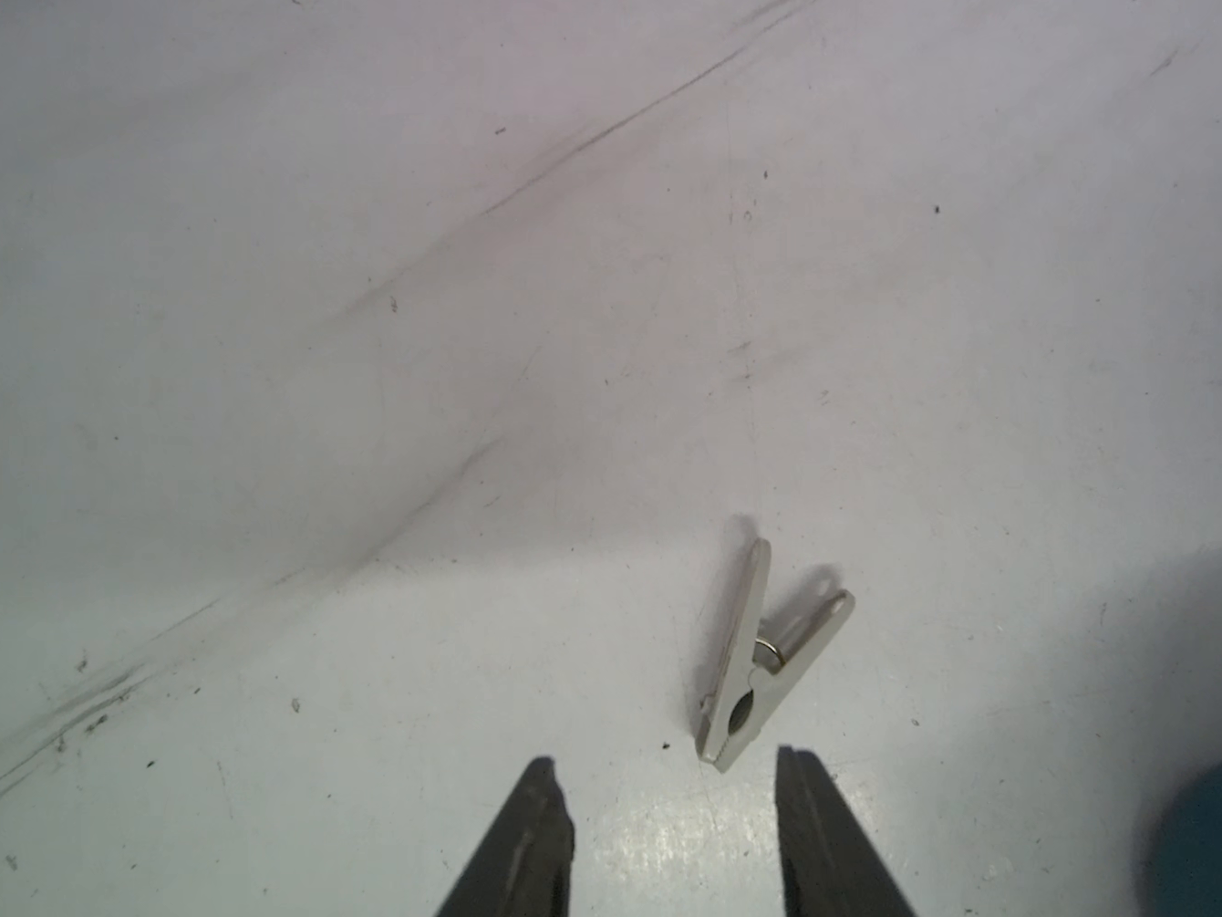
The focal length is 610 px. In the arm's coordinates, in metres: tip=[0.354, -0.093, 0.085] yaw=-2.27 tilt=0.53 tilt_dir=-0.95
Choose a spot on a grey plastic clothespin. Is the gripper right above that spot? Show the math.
Grey plastic clothespin: at (754, 682)
Spot straight below the gripper: (612, 640)
Error right in the picture ~ 0.037 m
Error up in the picture ~ -0.010 m
Picture right, in the arm's axes = (cos(yaw), sin(yaw)) = (cos(-2.27), sin(-2.27)) = (-0.644, -0.765)
Picture up, in the arm's axes = (-sin(yaw), cos(yaw)) = (0.765, -0.644)
Move = error right * picture right + error up * picture up = 0.037 * (-0.644, -0.765) + (-0.010) * (0.765, -0.644) = (-0.031, -0.022) m
Goal = tip + move = (0.354, -0.093) + (-0.031, -0.022) = (0.323, -0.115) m
Distance to move = sqrt((-0.031)**2 + (-0.022)**2) = 0.038 m
Lined up (within 0.02 m)? 0.038 >= 0.02, so no
